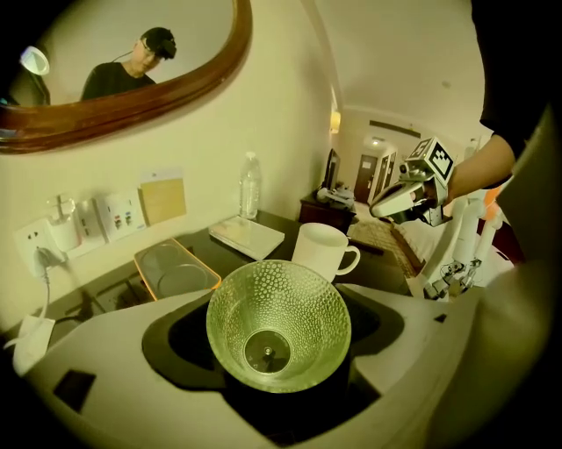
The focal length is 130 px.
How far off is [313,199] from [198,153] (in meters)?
1.127

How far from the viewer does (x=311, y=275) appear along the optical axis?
4.06 inches

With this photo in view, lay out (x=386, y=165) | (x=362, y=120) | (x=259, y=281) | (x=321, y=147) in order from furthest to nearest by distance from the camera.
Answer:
(x=386, y=165)
(x=362, y=120)
(x=321, y=147)
(x=259, y=281)

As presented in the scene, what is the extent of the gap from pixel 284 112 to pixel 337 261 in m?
0.739

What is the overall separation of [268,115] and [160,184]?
1.637ft

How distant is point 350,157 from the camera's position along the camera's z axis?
10.567 ft

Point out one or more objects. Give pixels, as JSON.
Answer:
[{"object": "green glass cup", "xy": [278, 325]}]

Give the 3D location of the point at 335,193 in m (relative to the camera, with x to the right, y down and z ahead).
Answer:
(0.568, -0.283, 1.229)

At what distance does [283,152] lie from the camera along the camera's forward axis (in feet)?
2.233

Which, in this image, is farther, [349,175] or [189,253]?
[349,175]

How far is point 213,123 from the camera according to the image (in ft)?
0.976

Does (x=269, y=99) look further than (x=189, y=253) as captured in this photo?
Yes

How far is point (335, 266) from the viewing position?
20.9 centimetres

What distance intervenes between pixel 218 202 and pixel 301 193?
90.6 centimetres

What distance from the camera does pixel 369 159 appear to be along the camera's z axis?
322.2 cm

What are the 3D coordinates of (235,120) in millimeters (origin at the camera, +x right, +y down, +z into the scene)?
(-133, -327, 356)

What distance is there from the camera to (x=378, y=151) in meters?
2.977

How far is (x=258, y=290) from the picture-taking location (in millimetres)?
104
